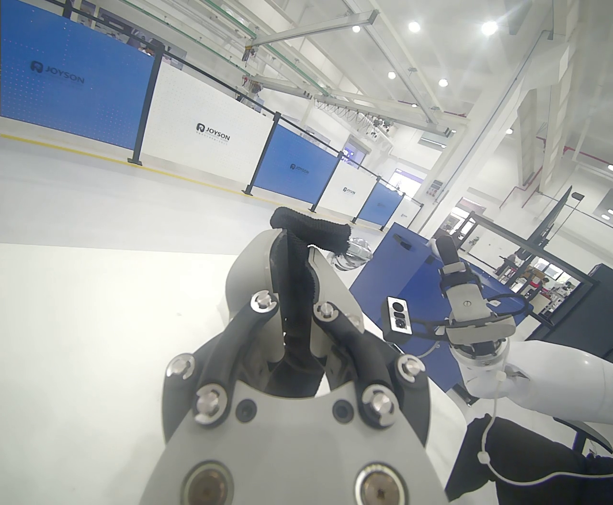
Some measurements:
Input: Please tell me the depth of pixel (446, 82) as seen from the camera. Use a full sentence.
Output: The camera sees pixel (446, 82) at a depth of 443.9cm.
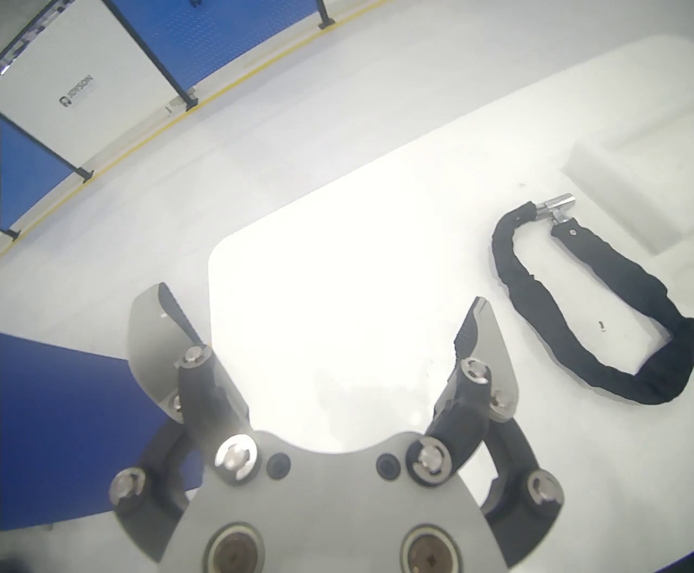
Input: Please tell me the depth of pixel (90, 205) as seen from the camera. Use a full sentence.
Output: The camera sees pixel (90, 205) at a depth of 232.1cm.
